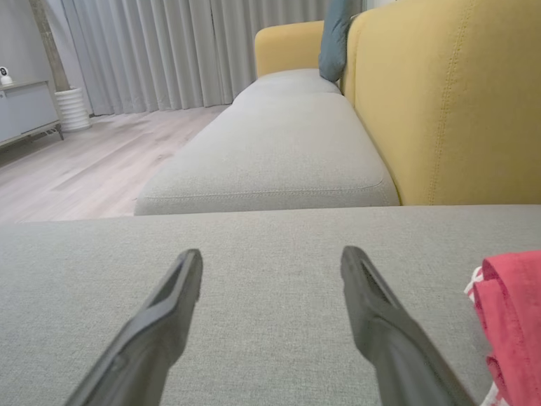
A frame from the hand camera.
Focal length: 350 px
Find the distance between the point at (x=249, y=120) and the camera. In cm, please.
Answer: 114.2 centimeters.
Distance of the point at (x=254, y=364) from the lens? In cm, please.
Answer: 25.2 centimeters.
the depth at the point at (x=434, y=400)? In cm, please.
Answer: 5.9 centimeters.
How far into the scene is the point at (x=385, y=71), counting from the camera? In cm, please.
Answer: 88.4 centimeters.
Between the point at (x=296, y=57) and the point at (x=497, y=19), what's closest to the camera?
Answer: The point at (x=497, y=19).
